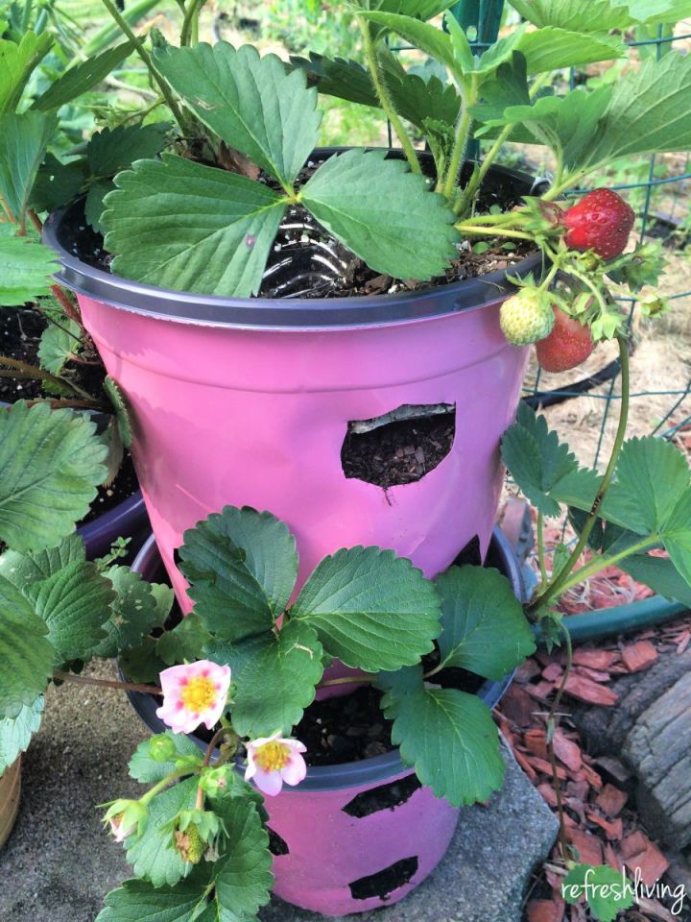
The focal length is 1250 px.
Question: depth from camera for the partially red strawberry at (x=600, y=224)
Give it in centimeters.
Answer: 61.7 centimeters

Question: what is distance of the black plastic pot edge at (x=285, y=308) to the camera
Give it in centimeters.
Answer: 59.1 centimeters

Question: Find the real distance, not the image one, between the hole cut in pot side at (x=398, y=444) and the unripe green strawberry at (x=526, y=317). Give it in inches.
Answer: 4.5 inches

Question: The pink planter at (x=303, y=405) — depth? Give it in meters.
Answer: 0.637 meters

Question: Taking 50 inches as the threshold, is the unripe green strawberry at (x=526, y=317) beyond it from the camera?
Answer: no

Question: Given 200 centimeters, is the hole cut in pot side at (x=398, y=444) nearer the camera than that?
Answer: yes

